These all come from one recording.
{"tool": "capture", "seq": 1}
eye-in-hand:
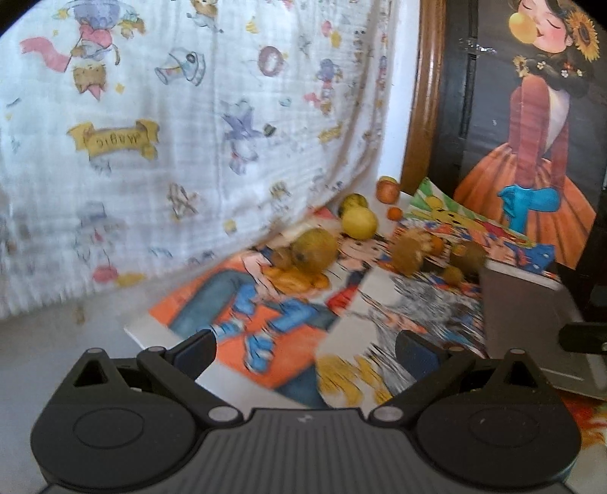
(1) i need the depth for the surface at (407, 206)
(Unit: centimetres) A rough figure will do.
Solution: 69
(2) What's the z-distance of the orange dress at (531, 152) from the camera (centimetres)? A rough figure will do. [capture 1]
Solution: 67
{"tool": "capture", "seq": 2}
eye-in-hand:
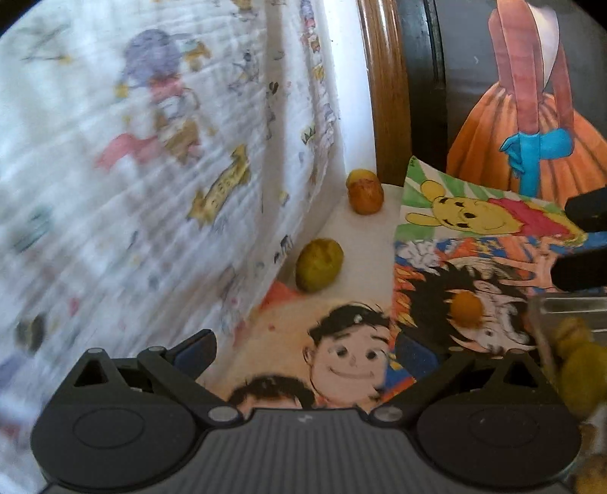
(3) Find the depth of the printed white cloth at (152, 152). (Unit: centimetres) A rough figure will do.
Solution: 12
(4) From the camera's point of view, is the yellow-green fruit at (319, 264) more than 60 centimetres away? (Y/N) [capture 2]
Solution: N
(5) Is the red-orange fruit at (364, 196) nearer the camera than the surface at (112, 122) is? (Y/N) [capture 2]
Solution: N
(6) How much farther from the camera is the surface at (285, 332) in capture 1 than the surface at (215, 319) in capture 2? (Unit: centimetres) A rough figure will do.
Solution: 5
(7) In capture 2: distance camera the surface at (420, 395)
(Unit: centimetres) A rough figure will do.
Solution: 6
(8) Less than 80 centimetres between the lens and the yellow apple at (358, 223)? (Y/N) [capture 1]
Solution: Y
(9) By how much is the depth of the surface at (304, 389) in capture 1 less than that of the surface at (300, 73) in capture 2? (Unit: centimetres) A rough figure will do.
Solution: 8
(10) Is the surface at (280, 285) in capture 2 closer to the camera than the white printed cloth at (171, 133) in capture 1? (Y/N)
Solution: N
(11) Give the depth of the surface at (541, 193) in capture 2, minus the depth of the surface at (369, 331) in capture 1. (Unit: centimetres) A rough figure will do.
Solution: 34
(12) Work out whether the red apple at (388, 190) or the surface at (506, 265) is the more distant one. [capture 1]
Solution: red apple at (388, 190)
